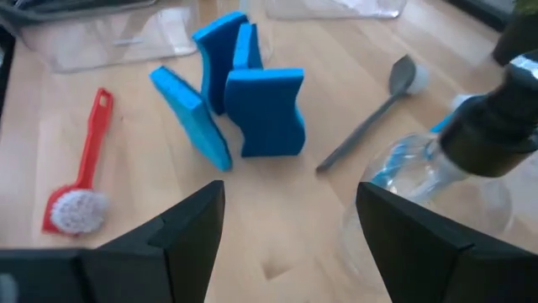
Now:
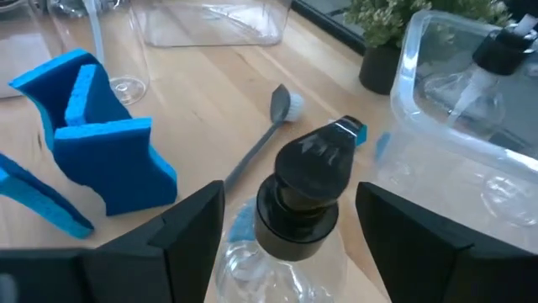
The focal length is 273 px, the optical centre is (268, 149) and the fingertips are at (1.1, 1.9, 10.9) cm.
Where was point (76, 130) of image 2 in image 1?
[244, 73]
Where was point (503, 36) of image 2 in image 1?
out of view
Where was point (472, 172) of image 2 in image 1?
out of view
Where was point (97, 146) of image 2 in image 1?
[257, 90]
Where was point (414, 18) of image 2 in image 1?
out of view
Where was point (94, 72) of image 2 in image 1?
[251, 30]
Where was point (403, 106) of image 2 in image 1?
out of view
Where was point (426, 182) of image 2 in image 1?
out of view
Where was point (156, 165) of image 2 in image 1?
[297, 116]
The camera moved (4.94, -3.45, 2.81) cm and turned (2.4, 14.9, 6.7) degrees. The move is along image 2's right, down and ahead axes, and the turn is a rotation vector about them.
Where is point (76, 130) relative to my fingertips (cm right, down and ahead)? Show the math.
In image 1: (244, 73)
Lens distortion: small
Corrected for the turn = (244, 73) rotated by (-2.4, -14.9, -6.7) degrees = (161, 89)
Shift in x = 161 - 76 = 85 px
Pixels from centre = 161 - 268 = -107 px
Depth = (focal length · move right - pixels from centre · move ahead) / shift = (273 · 4.94 - (-107) · 2.81) / 85 = (1348.62 - (-300.67)) / 85 = 1649.29 / 85 = 19.4 cm
Right of the camera ≈ -13.8 cm
Down from the camera ≈ -1.4 cm
From the fingertips = (right, down, depth) - fingertips = (-13.8, -1.4, 19.4) - (1.1, 1.9, 10.9) = (-14.9, -3.3, 8.5) cm
Between the fingers? no
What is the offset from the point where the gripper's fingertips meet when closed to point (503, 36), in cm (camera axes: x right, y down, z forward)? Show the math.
In image 1: out of view, so can't triangulate
Depth ≈ 19.2 cm
Right of the camera ≈ 16.8 cm
Down from the camera ≈ -8.0 cm
From the fingertips = (right, down, depth) - fingertips = (16.8, -8.0, 19.2) - (1.1, 1.9, 10.9) = (15.7, -9.9, 8.3) cm
Between the fingers? no
